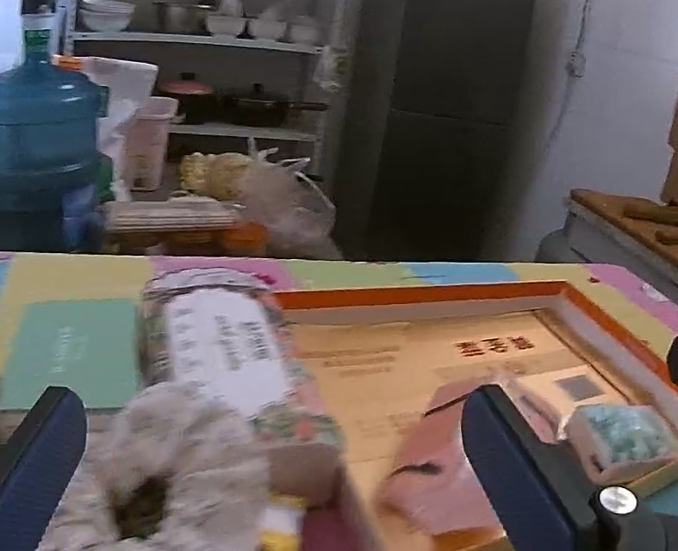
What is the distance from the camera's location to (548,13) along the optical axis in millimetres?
1940

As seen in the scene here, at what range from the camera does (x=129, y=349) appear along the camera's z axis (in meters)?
0.234

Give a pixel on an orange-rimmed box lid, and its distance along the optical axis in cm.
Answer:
(625, 341), 41.1 cm

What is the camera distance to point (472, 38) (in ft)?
5.864

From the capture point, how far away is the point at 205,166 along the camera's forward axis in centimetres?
141.3

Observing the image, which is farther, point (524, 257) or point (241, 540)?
point (524, 257)

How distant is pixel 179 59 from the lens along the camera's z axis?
1.942m

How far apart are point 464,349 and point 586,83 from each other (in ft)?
6.019

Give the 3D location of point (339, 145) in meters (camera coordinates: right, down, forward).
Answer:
(0.005, -0.576, 2.300)

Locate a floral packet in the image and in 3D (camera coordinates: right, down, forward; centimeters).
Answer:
[236, 360], at (-5.0, 4.2, 25.6)

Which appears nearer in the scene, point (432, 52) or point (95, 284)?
point (95, 284)

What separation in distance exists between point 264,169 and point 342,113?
119.2 cm

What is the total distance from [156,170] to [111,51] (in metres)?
0.797

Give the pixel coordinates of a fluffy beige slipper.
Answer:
(163, 498)

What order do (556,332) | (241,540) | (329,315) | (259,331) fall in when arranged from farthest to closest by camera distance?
1. (556,332)
2. (329,315)
3. (259,331)
4. (241,540)

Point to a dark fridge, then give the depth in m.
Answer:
[443, 93], 1.871 m

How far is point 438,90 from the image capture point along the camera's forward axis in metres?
1.861

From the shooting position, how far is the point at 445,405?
0.294 metres

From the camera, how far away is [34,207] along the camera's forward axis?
33.28 inches

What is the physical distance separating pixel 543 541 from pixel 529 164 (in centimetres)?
227.7

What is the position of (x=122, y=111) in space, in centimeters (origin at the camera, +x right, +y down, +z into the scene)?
(-52.9, -40.4, 118.4)

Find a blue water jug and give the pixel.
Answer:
[34, 153]
